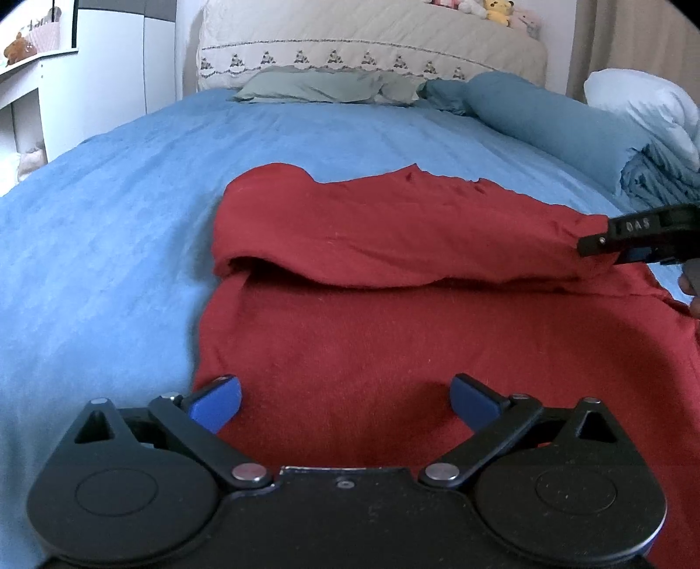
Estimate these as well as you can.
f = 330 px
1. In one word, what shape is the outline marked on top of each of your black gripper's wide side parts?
Oval
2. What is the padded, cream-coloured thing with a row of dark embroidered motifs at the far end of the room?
It is the headboard of a bed.
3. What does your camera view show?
A red garment lies partly folded on a bed with a blue sheet, with your gripper in front and another gripper holding the cloth at the right.
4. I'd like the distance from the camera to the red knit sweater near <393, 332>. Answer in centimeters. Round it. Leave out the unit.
17
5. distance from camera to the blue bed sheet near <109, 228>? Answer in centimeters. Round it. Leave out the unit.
24
